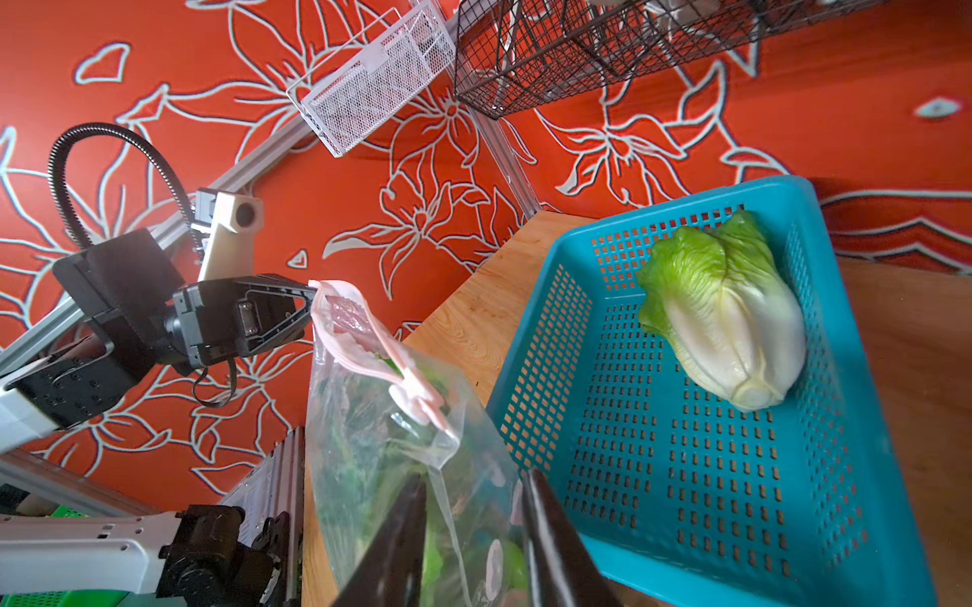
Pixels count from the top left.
1. Tell me the sideways offset of the cabbage relative to the end effector.
Right 8 in
2. How much should the end effector move right or left, up or down, and forward or back to get to the teal basket @ (724, 507)?
Right 8 in, down 7 in, forward 4 in
3. Robot, how far forward along the tool axis is the cabbage from your fingertips?
About 8 in
